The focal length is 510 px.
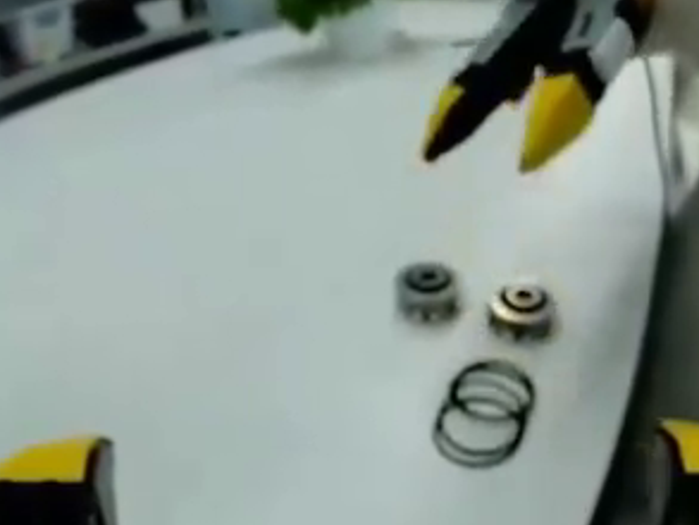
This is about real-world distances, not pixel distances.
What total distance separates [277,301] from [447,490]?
17.3cm

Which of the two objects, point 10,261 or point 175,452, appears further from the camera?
point 10,261

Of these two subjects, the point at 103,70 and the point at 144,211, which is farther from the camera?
the point at 103,70

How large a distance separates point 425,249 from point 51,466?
1.030 ft

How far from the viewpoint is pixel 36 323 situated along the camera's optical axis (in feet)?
1.08

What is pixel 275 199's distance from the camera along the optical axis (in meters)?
0.46

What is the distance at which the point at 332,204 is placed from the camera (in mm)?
443

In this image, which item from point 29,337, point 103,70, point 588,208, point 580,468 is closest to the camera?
point 580,468

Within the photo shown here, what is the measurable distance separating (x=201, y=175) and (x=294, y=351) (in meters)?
0.30

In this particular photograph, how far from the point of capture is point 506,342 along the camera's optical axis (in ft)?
0.93

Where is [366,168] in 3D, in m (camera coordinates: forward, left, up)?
(0.502, -0.017, 0.094)

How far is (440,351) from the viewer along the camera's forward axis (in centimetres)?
28.4

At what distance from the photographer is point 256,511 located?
0.685 ft

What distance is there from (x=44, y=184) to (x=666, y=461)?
0.66 meters

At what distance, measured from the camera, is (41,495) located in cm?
7.6

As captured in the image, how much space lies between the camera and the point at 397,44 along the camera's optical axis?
1066 mm

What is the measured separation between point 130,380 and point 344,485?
146 mm

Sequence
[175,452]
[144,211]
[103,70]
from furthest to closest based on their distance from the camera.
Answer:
[103,70] > [144,211] > [175,452]

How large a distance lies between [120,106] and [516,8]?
0.77m

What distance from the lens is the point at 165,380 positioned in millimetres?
280

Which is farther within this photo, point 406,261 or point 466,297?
point 406,261

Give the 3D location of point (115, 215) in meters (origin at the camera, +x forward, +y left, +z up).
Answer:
(0.462, 0.231, 0.041)

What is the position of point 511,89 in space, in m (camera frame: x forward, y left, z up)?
(0.279, -0.097, 0.102)
